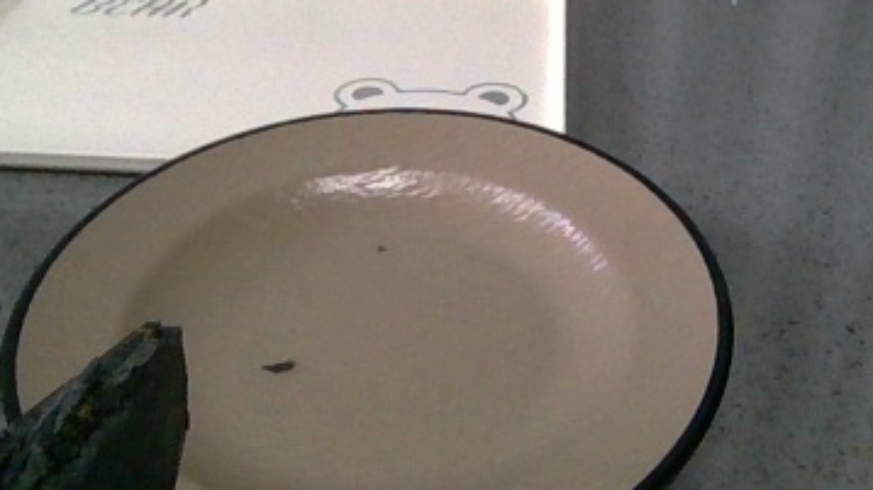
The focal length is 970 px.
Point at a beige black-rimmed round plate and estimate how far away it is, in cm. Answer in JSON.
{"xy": [457, 325], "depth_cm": 34.3}
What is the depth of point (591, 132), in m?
0.493
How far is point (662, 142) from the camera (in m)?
0.484
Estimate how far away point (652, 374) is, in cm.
29.2
